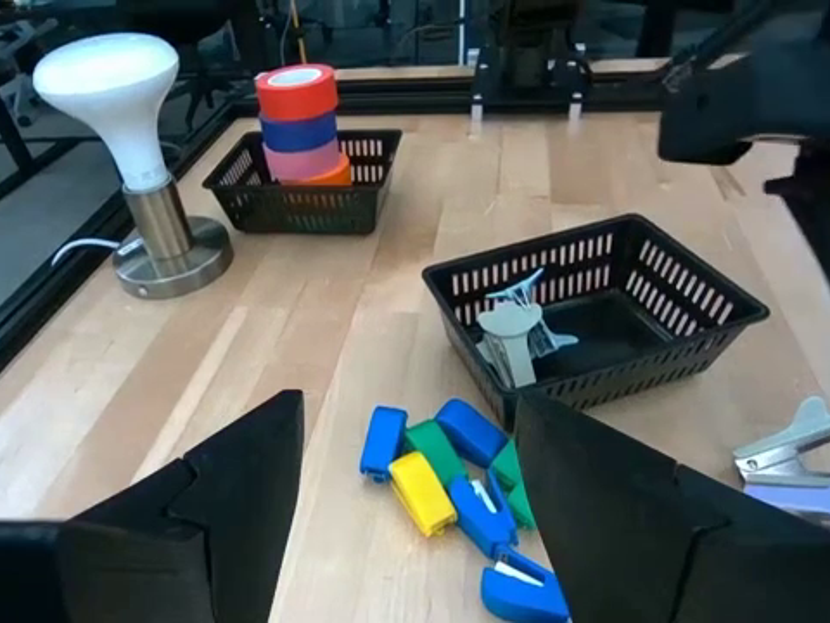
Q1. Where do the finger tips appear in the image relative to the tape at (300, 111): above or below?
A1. below

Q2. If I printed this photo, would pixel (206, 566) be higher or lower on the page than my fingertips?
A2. lower

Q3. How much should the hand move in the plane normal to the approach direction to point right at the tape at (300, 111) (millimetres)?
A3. 55 millimetres left, then 58 millimetres up

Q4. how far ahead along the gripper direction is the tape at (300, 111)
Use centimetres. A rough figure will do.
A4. around 37 centimetres

